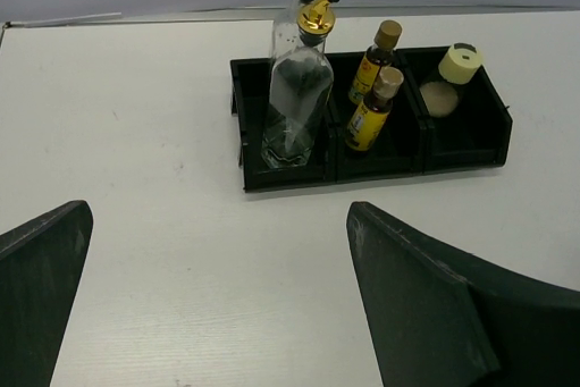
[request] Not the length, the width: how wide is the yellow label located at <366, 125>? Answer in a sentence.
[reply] The yellow label located at <366, 125> measures 0.042 m across.
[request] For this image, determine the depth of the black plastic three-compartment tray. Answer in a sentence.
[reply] By my estimate, the black plastic three-compartment tray is 0.585 m from the camera.
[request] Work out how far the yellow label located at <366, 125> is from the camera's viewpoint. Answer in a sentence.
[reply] The camera sees the yellow label located at <366, 125> at a depth of 0.574 m.
